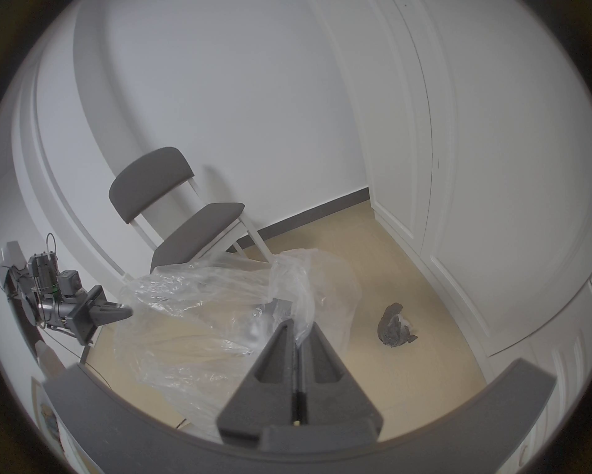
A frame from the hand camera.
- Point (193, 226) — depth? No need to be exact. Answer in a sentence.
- The depth of point (193, 226) is 54 centimetres.
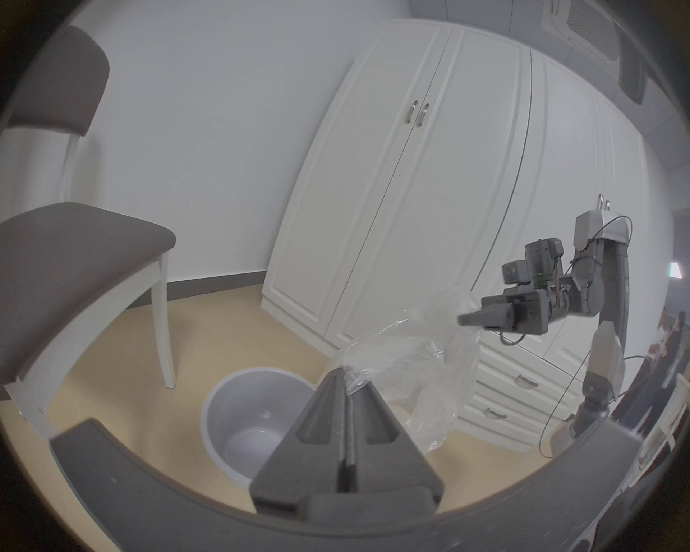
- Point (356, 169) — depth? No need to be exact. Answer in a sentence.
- The depth of point (356, 169) is 64 centimetres.
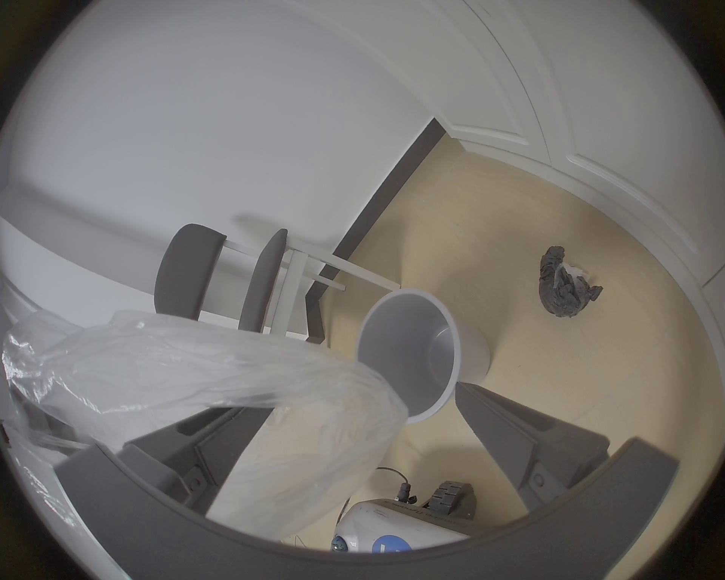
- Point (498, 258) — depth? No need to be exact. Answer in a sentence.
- The depth of point (498, 258) is 43 centimetres.
